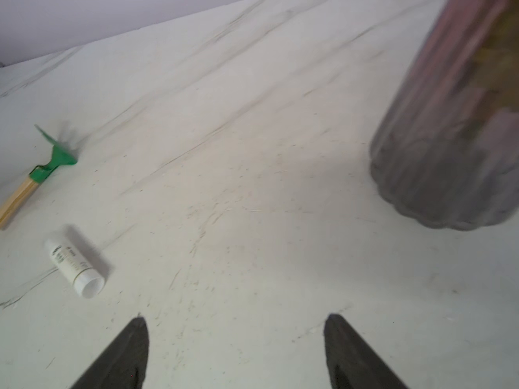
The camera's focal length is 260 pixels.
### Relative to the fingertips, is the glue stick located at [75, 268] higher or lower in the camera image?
higher

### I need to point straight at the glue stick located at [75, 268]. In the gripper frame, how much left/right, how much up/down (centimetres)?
17.3 cm to the left / 12.1 cm down

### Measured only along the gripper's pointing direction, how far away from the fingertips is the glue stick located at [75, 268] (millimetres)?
153 mm

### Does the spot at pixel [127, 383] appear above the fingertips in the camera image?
no

